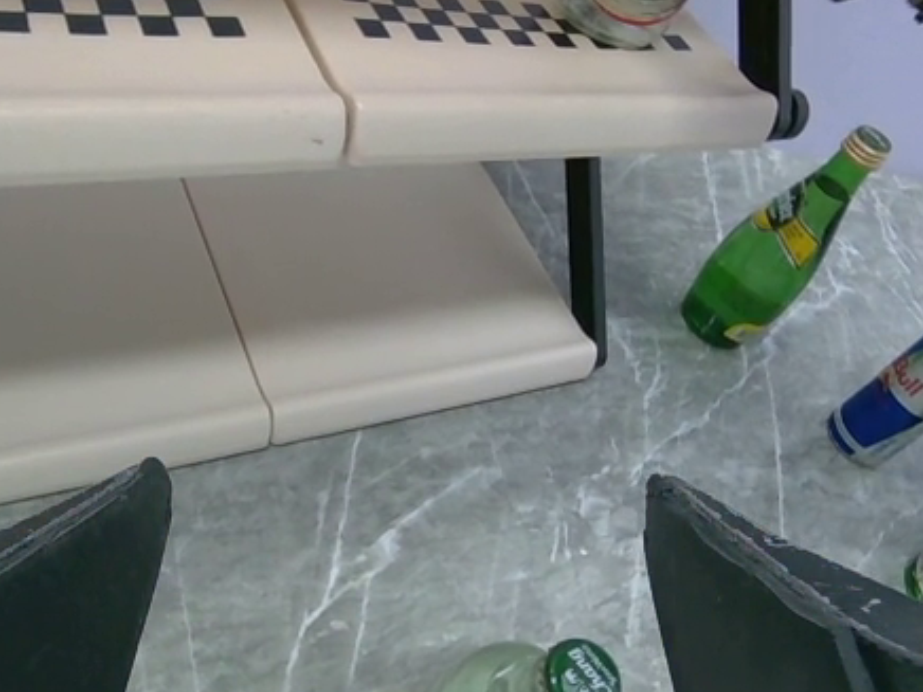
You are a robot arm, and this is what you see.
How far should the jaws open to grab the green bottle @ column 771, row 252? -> Roughly 5.4 centimetres
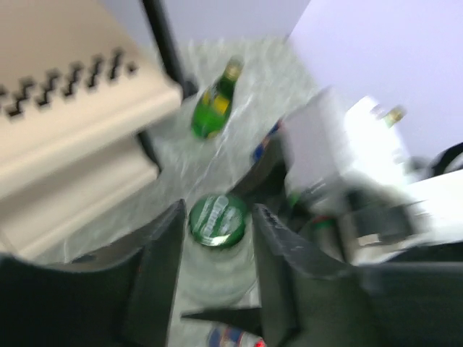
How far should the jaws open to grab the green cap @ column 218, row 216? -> Roughly 2.5 centimetres
